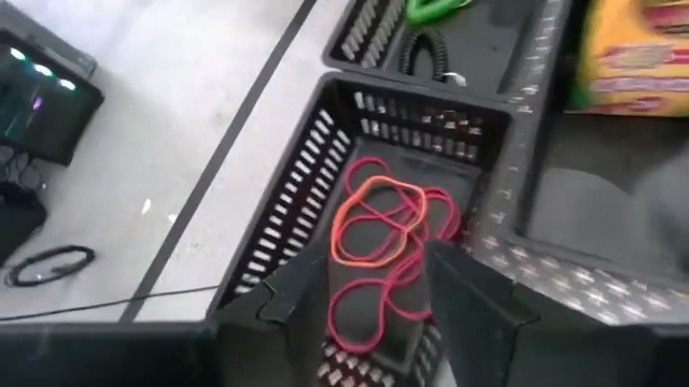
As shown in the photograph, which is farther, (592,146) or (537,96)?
(592,146)

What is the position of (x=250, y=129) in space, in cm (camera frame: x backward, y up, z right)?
(-50.5, 9.8, -14.1)

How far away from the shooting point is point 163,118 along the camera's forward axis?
55.3cm

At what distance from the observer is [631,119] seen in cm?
19.9

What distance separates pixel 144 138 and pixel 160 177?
0.289 feet

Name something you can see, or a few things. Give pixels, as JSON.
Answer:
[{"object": "red rubber band", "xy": [361, 321]}]

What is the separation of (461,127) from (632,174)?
98 millimetres

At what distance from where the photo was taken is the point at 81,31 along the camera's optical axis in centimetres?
71.8

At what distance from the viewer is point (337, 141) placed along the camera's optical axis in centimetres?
22.5

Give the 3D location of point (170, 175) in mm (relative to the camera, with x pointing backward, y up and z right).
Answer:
(-508, 31, -259)

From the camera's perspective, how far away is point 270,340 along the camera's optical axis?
5.2 cm

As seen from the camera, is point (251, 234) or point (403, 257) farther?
point (403, 257)

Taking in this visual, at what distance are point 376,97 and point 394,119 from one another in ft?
0.07

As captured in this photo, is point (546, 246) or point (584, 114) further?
point (584, 114)

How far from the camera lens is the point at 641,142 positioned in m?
0.19

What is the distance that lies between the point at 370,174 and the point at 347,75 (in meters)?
0.07

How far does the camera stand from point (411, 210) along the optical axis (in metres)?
0.22

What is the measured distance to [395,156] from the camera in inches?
9.17
